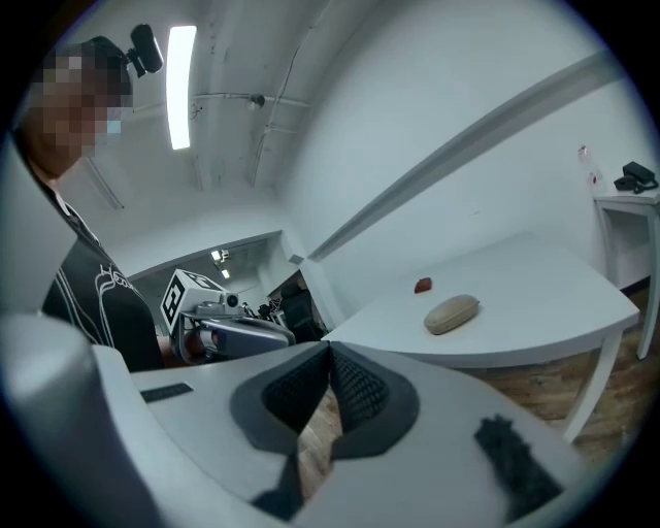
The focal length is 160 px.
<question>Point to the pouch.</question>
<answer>(x=423, y=285)</answer>
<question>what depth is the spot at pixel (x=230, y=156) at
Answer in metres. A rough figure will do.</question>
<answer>Roughly 1.8 m</answer>
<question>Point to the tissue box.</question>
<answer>Not in frame</answer>
